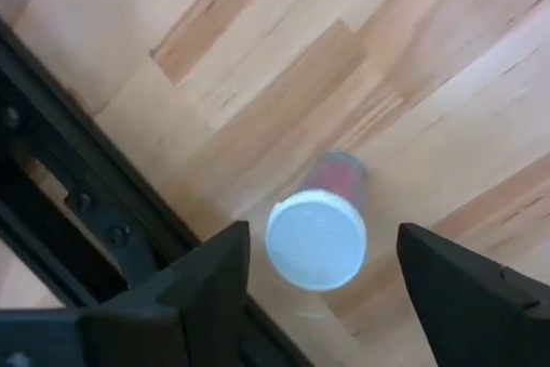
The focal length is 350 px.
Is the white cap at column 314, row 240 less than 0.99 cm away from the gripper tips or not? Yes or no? No
